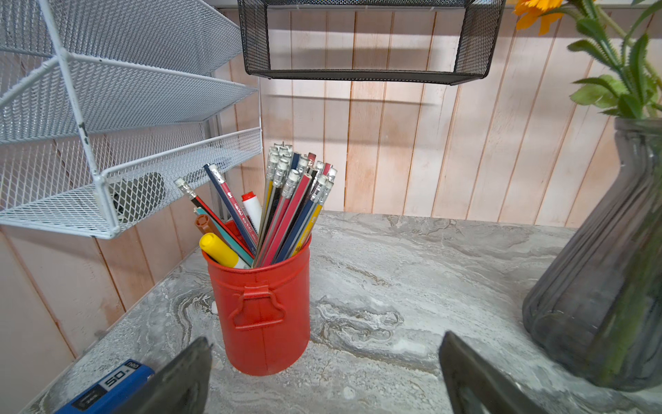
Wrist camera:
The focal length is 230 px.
distance gripper fingertips→the vase?
Answer:
Distance is 27.0cm.
side-to-side offset of the red pencil cup from fingertips
Answer:
My estimate is 4.8cm left.
the depth at the red pencil cup?
Answer:
17.8cm or so.
